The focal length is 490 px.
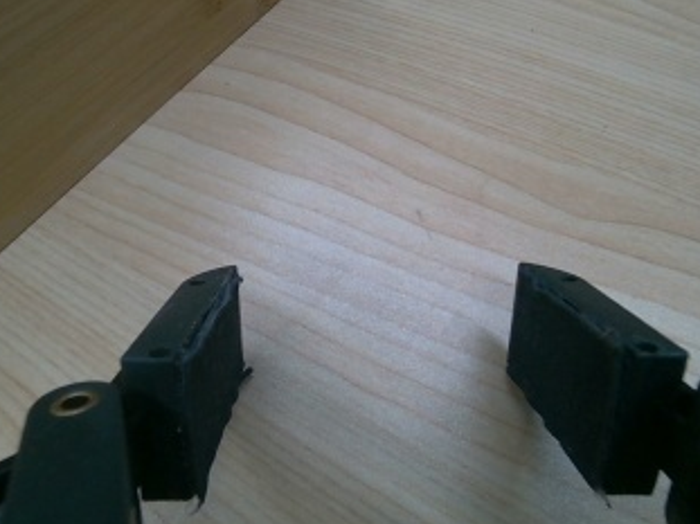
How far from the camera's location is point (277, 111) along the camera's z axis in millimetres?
147

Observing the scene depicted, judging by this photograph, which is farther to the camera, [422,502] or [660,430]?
[422,502]

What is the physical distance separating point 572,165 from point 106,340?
128 millimetres

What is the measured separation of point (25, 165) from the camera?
0.114 meters

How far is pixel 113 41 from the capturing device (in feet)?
0.399

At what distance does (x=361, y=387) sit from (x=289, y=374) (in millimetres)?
16

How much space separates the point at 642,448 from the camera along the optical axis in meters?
0.068

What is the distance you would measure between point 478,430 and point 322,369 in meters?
0.034

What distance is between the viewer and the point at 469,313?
113 millimetres

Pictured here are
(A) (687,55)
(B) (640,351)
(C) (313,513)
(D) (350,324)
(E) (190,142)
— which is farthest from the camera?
(A) (687,55)

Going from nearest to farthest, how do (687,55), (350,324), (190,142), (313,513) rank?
(313,513), (350,324), (190,142), (687,55)

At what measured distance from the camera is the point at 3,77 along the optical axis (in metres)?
0.101

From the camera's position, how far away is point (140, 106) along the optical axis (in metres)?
0.139

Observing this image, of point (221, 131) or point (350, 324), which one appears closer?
point (350, 324)

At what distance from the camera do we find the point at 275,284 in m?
0.116

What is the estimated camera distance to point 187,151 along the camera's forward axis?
0.452 feet

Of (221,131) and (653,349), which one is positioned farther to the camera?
(221,131)

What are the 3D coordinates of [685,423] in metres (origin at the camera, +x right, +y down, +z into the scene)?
(0.044, 0.021, 0.065)

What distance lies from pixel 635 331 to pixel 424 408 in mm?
46

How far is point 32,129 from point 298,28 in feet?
0.309

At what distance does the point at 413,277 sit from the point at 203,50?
10.0 cm

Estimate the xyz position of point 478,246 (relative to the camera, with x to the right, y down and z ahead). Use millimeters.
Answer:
(32, -4, 123)

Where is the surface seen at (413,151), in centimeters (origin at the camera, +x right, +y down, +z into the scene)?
(1.8, -3.1, 13.9)
